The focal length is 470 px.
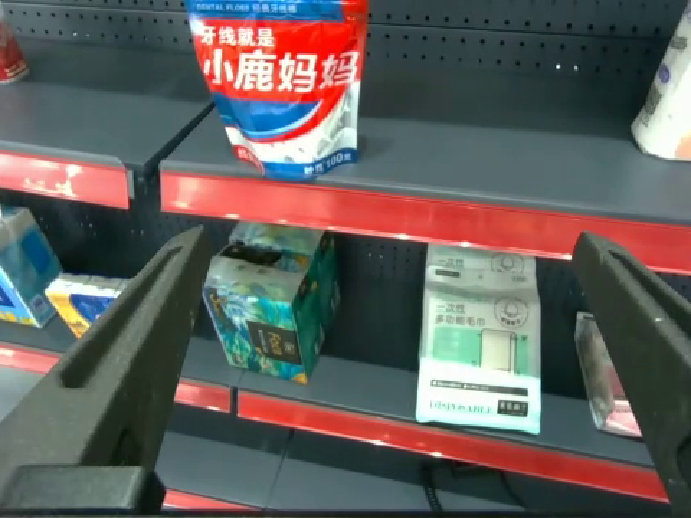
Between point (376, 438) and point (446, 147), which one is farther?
point (376, 438)

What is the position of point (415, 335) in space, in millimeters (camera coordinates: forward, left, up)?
(829, -124, -139)

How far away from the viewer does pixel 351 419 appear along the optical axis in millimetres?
731

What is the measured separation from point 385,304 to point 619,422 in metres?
0.416

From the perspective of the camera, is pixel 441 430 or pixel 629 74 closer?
pixel 629 74

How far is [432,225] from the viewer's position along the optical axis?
1.408 ft

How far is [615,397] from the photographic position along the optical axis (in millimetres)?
659

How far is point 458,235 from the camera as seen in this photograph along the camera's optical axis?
16.77 inches

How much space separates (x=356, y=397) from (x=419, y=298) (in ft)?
0.748

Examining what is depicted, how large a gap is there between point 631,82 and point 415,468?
875mm

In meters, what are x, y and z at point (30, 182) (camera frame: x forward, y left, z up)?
(0.542, 0.356, 0.087)

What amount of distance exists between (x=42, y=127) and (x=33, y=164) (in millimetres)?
58

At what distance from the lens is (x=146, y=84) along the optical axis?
637mm

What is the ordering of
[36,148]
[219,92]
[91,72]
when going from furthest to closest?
[91,72] → [36,148] → [219,92]

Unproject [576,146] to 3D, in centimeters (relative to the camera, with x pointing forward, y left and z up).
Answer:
(48.0, -23.8, 11.6)

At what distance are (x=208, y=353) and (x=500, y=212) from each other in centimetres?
61.8

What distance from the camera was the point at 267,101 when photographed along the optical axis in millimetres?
412

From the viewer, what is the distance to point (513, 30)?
602mm

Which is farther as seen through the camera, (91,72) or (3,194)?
(3,194)

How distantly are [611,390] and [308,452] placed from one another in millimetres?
707

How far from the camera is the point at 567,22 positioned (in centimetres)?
57.6

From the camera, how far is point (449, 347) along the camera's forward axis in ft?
2.328

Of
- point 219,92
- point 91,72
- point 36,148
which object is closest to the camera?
point 219,92
